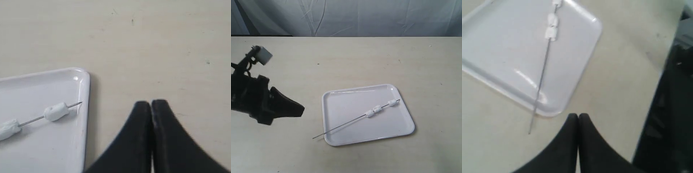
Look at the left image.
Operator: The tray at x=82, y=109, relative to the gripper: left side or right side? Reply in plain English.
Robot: To reach the tray at x=82, y=109, the hand has to go left.
